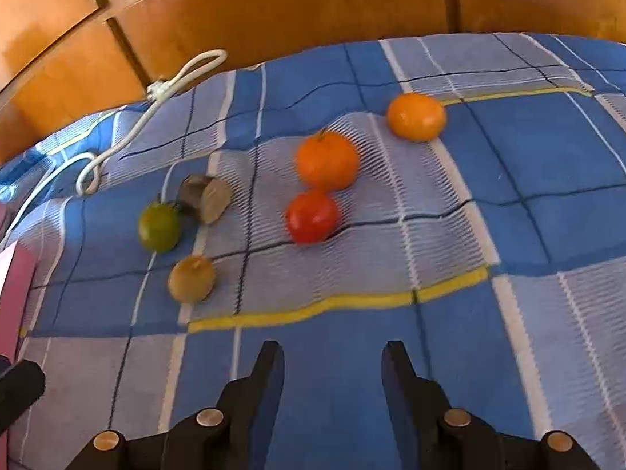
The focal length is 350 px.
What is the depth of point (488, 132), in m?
0.218
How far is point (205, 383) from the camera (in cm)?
16.0
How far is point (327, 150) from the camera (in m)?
0.200
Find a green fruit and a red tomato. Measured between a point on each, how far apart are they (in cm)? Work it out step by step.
Green fruit: pixel (160, 220), depth ≈ 20.9 cm
Red tomato: pixel (312, 214), depth ≈ 18.6 cm
Difference in the image plane ≈ 10.1 cm
Depth difference = 20.9 - 18.6 = 2.3 cm
Straight-line distance = sqrt(difference in the image plane^2 + depth difference^2) = sqrt(10.1^2 + 2.3^2) = 10.4 cm
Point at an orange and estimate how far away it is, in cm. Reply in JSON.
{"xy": [417, 116], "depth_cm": 21.3}
